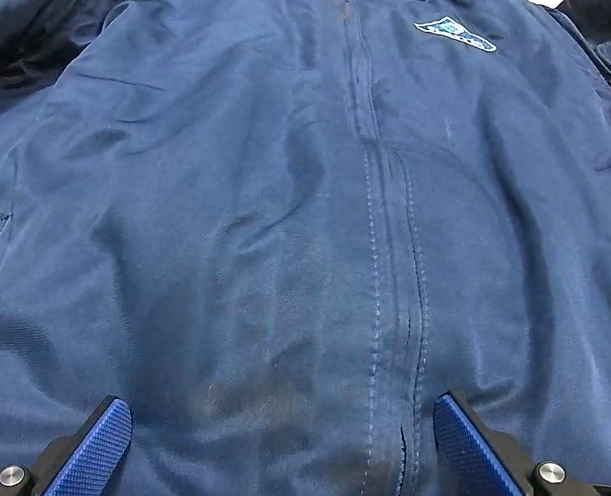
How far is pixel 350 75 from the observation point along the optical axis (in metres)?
0.190

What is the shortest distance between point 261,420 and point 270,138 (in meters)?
0.111

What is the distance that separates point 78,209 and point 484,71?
0.790 ft

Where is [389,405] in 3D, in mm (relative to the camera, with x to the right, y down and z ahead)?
(24, 44, 98)

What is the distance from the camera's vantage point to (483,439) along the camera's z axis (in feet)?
0.257

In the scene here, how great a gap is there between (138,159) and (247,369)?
0.096 m

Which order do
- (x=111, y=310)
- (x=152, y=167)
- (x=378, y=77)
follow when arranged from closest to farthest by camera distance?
(x=111, y=310) < (x=152, y=167) < (x=378, y=77)

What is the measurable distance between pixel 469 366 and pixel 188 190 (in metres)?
0.115

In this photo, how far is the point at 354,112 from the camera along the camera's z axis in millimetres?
171

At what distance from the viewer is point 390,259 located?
0.122 m

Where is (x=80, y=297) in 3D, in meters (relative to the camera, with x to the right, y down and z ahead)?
(-0.075, 0.015, 0.109)

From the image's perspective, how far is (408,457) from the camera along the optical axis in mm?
91

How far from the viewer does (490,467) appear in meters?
0.069

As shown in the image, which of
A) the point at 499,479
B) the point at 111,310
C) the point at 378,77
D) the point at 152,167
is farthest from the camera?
the point at 378,77

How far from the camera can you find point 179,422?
9.6cm

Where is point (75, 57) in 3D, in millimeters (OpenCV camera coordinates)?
(-137, -122, 180)

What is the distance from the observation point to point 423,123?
175 mm

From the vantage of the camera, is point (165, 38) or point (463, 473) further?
point (165, 38)

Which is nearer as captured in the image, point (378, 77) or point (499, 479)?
point (499, 479)

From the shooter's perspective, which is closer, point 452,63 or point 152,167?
point 152,167

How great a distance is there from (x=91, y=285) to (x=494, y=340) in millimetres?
139

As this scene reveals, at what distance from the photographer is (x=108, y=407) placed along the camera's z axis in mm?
87

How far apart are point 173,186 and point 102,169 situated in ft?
0.114
